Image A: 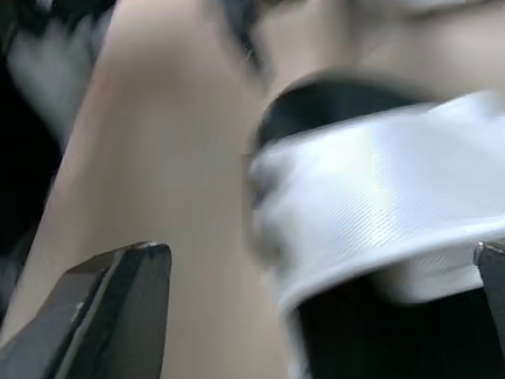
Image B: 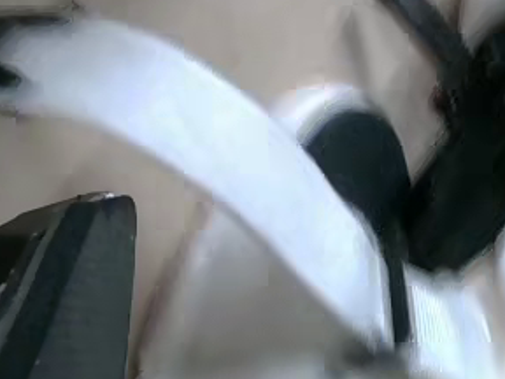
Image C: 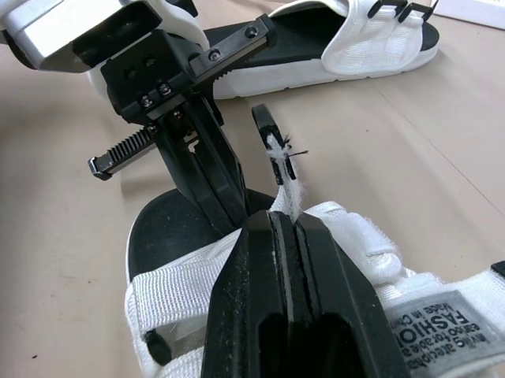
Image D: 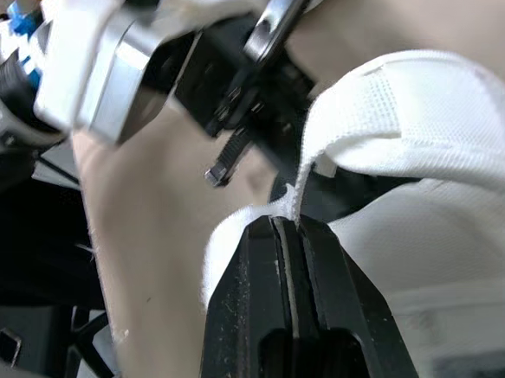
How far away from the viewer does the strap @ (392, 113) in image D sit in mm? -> approximately 73 millimetres
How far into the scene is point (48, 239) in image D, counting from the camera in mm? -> approximately 794 millimetres
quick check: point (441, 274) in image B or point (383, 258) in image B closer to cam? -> point (383, 258) in image B
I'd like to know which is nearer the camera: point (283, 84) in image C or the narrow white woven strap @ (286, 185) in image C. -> the narrow white woven strap @ (286, 185) in image C
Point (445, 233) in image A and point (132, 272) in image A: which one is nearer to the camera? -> point (132, 272) in image A
